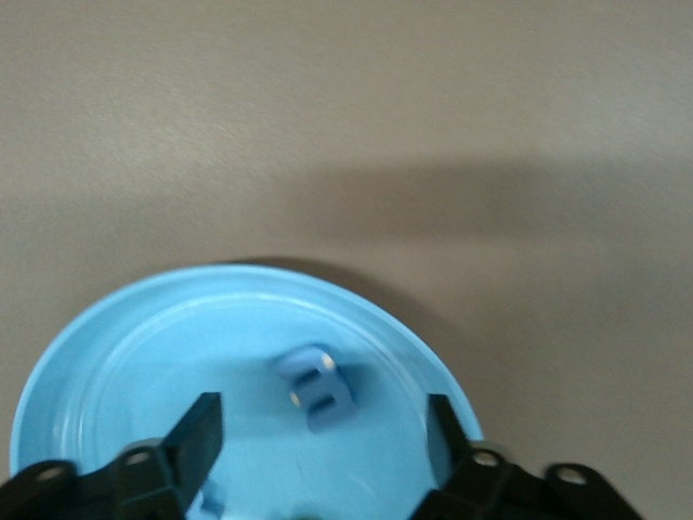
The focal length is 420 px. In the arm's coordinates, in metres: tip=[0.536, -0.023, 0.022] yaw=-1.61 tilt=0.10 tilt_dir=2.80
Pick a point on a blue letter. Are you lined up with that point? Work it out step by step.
Blue letter: at (314, 388)
Spot straight below the gripper: (326, 403)
Gap right in the picture ~ -0.005 m
Gap up in the picture ~ 0.007 m
Picture right, in the arm's axes = (cos(yaw), sin(yaw)) = (cos(-1.61), sin(-1.61)) = (-0.039, -0.999)
Picture up, in the arm's axes = (-sin(yaw), cos(yaw)) = (0.999, -0.039)
Move = gap right * picture right + gap up * picture up = -0.005 * (-0.039, -0.999) + 0.007 * (0.999, -0.039) = (0.007, 0.005) m
New position = tip + move = (0.536, -0.023) + (0.007, 0.005) = (0.543, -0.018) m
Length of the move = sqrt(0.007**2 + 0.005**2) = 0.009 m
Lined up (within 0.02 m)? 0.009 < 0.02, so yes
